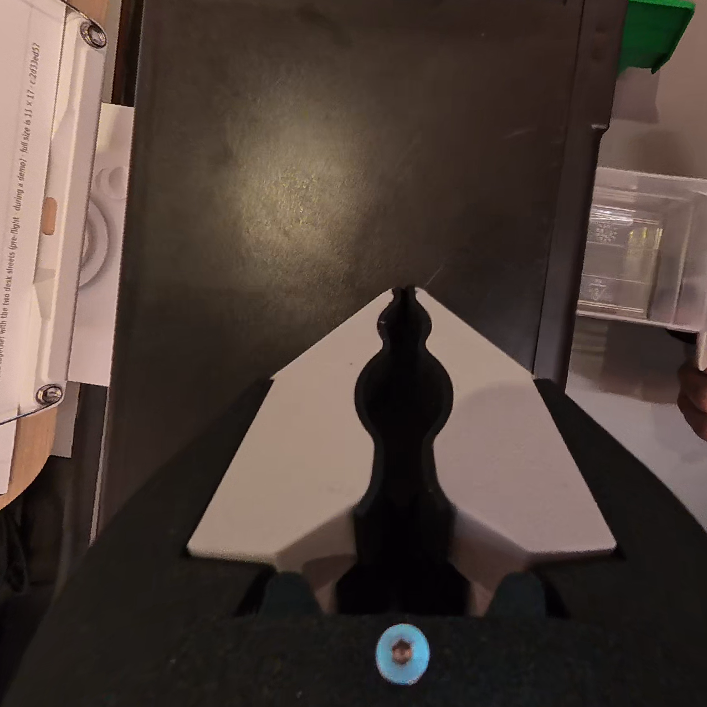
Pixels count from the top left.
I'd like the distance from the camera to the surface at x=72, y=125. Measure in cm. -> Roughly 25.1 cm.
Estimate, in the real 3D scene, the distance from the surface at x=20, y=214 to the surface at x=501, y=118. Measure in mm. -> About 242 mm apart.
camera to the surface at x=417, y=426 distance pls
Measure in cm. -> I'd say 14.3 cm.
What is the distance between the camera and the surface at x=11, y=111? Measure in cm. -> Maybe 24.1 cm.
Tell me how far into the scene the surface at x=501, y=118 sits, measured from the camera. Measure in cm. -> Looks like 14.1 cm.
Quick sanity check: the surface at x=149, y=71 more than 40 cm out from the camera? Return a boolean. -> False
